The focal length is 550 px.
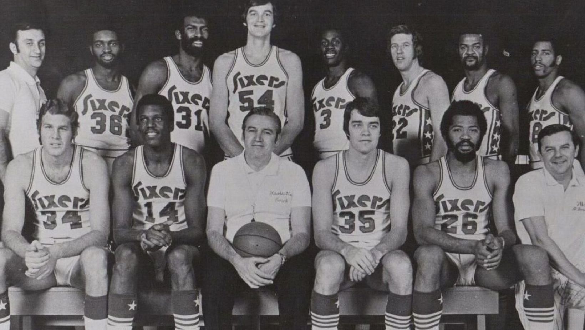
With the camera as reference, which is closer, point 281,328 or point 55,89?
point 281,328

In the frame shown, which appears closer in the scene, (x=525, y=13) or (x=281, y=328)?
(x=281, y=328)

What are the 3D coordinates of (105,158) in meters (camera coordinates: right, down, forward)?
(-0.85, -0.03, 2.49)

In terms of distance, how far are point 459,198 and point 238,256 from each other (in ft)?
3.14

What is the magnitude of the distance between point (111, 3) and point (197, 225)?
1075 millimetres

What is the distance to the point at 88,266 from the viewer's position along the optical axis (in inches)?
85.0

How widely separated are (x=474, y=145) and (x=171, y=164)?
131cm

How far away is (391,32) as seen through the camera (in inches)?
98.5

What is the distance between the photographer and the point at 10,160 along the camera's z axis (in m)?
2.43

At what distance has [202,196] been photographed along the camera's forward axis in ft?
7.70

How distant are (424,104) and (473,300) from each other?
891 millimetres

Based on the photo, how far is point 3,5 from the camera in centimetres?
249

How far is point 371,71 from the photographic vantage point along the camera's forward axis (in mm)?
2533

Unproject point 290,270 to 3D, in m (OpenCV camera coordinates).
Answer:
(-0.01, 0.41, 2.11)

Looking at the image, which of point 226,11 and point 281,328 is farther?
point 226,11

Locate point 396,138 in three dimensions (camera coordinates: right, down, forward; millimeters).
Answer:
(478, -121, 2531)

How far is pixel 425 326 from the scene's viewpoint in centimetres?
210

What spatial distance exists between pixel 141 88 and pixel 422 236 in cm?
141

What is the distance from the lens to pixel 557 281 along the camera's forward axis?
228 cm

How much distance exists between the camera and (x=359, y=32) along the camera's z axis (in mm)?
2494

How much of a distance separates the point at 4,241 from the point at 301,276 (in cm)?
129
